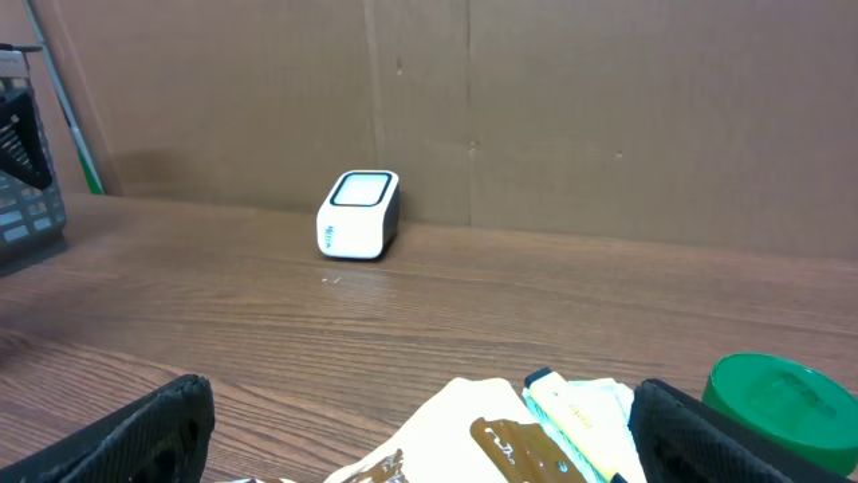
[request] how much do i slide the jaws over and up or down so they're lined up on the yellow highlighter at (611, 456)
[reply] Shift it 0.109 metres right and 0.150 metres down.
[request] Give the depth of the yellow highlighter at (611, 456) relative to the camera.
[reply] Around 0.254 metres.
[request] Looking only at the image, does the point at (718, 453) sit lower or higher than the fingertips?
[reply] The point at (718, 453) is lower in the image.
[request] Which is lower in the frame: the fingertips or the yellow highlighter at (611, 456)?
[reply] In the frame, the yellow highlighter at (611, 456) appears lower than the fingertips.
